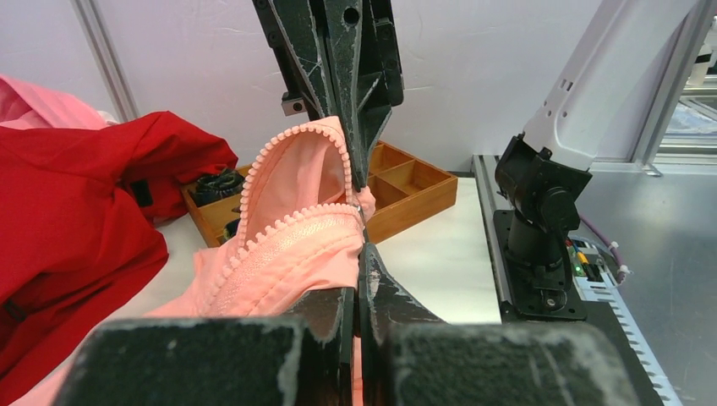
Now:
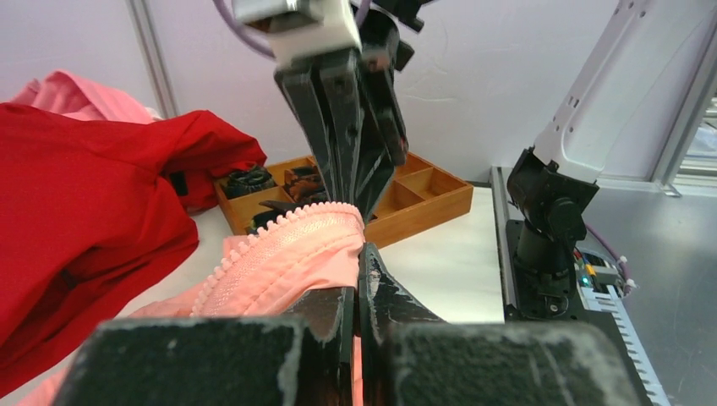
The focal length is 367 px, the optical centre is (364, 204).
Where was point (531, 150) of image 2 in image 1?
[520, 138]
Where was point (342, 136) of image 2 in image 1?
moved
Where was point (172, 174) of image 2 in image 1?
[132, 183]
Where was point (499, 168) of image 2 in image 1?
[481, 156]
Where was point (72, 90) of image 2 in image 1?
[8, 96]
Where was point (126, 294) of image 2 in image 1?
[87, 321]
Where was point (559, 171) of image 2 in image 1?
[552, 158]
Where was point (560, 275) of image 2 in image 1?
[553, 266]
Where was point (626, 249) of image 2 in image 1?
[615, 234]
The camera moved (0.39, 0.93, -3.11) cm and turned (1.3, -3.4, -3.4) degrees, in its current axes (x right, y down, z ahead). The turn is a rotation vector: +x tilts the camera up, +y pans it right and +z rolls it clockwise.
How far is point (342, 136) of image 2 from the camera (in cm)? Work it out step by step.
Same point in image 1: it moved, so can't triangulate
Depth ~ 24.1 cm
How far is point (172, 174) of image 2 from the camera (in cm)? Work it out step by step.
Same point in image 1: (132, 183)
Lens distortion: small
Corrected for the turn = (132, 183) rotated by (-1.3, 3.4, 3.4) degrees = (163, 179)
Disparity in x = 163 - 172 = -9 px, too small to triangulate
Depth ~ 53.1 cm
